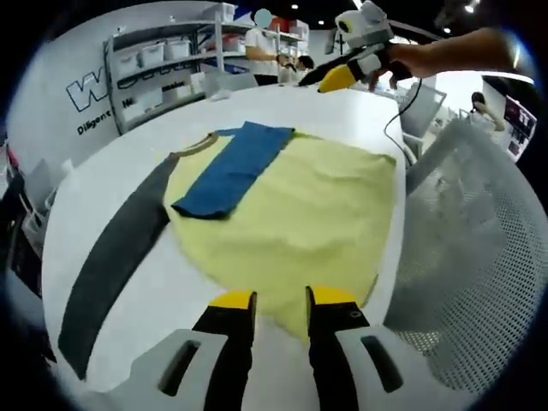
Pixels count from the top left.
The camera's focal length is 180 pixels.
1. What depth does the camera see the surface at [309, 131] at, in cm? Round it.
Maybe 43 cm.
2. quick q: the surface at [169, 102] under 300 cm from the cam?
yep
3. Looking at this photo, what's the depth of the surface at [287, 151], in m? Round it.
It's roughly 0.34 m from the lens.
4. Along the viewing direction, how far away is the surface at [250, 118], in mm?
533 mm, roughly.
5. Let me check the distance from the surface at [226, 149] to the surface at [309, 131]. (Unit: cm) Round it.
Around 21 cm.
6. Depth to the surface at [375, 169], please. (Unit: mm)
The surface at [375, 169] sits about 286 mm away.
